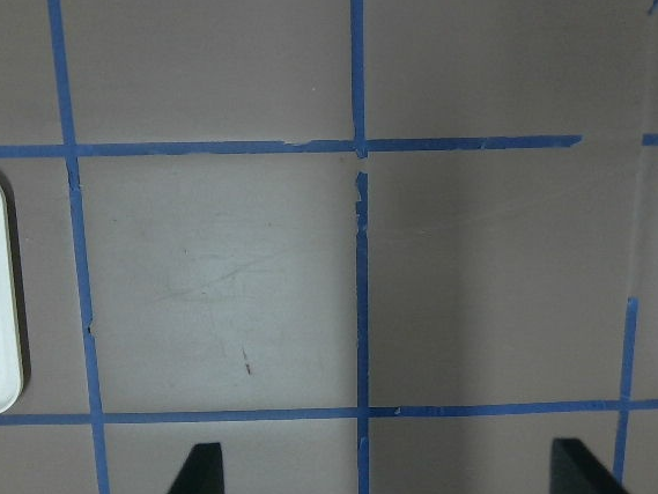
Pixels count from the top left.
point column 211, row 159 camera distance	45.3 cm.
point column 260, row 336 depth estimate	47.7 cm.
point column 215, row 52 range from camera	43.8 cm.
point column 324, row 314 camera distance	47.4 cm.
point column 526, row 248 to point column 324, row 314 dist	18.6 cm.
